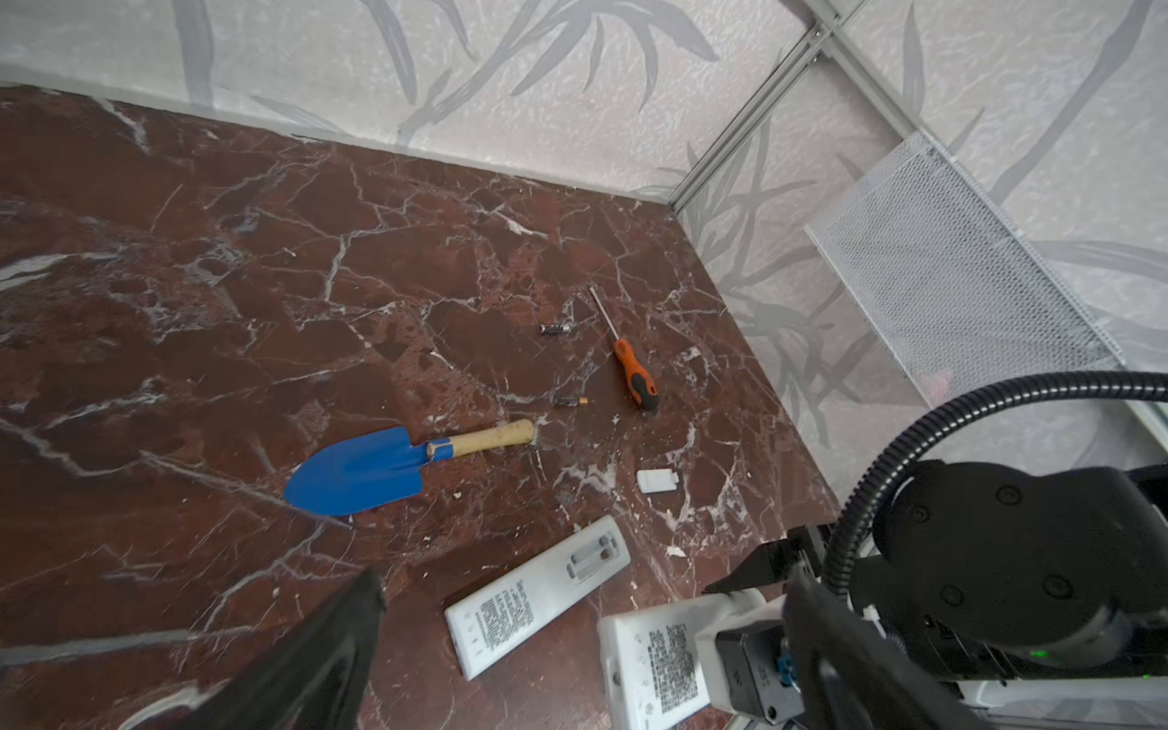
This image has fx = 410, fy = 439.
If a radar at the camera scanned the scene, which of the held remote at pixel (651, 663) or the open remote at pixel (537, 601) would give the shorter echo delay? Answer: the held remote
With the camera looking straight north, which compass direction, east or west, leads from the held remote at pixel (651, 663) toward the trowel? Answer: west
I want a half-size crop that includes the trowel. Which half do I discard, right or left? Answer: right
